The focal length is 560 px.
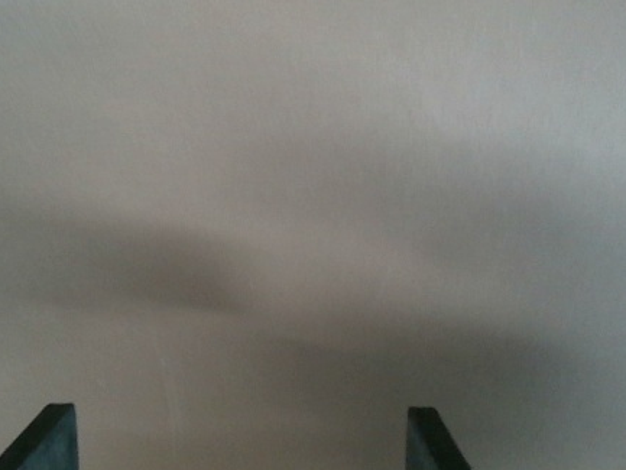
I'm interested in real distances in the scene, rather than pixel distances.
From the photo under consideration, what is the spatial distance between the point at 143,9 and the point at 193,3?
19 millimetres

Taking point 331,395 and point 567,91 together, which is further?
point 331,395

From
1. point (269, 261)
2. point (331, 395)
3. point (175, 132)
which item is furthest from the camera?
point (331, 395)

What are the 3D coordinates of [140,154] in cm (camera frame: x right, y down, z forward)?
(-6.9, -3.2, 21.9)

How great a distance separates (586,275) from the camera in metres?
0.267

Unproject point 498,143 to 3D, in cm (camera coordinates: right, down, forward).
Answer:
(7.8, -3.9, 24.3)

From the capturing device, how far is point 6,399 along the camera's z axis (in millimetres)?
237

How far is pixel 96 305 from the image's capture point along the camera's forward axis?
233 millimetres

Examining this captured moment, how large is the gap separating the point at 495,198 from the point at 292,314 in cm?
10.2

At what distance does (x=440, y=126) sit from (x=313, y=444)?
0.517 ft

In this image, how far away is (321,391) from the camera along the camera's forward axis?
0.856 feet

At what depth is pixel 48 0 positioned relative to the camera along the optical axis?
199mm

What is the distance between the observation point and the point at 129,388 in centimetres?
24.5

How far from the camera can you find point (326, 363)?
0.844ft

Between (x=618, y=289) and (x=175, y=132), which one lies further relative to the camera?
(x=618, y=289)

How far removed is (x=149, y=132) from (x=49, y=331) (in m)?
0.096

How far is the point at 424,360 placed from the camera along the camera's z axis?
0.266 meters

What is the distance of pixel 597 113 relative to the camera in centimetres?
24.6

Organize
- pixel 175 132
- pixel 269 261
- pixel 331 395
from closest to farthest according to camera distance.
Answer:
pixel 175 132 < pixel 269 261 < pixel 331 395

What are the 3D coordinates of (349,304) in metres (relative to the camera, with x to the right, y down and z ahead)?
(0.016, 0.031, 0.252)

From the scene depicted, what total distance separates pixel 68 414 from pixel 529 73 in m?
0.213

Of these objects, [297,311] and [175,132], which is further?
[297,311]

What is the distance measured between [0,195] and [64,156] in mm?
30
